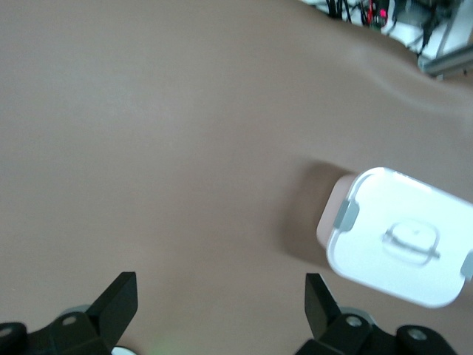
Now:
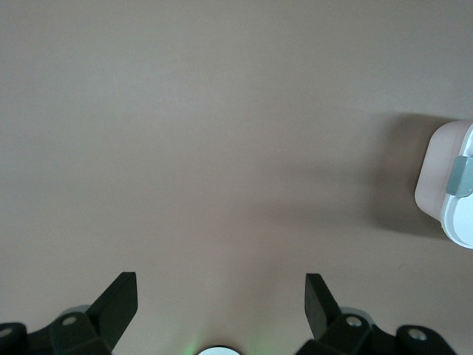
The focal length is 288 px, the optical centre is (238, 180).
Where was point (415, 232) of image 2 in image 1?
[313, 261]
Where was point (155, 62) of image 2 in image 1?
[117, 66]
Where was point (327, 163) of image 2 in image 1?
[250, 187]
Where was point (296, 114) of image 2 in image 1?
[232, 140]
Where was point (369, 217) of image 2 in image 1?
[277, 241]
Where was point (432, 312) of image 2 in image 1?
hidden
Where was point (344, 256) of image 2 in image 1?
[251, 273]
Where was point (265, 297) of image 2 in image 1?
[173, 301]
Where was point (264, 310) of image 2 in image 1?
[170, 314]
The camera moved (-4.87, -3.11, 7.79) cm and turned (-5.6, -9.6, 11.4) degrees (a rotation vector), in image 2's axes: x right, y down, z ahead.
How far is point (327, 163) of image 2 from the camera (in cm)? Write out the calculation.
Same point in image 1: (250, 187)
Lens distortion: small
Without the rotation = (250, 187) rotated by (5.6, 9.6, -11.4) degrees = (297, 151)
Disparity in x = 297 - 327 = -30 px
Pixels from centre = 297 - 238 = 59 px
Depth = (focal length * move right - pixels from centre * move ahead) / disparity = (288 * (-4.87) - 59 * 7.79) / (-30) = (-1402.56 - 459.61) / (-30) = -1862.17 / (-30) = 62.1 cm
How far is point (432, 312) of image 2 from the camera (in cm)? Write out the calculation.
Same point in image 1: hidden, so can't triangulate
Depth: about 67.4 cm
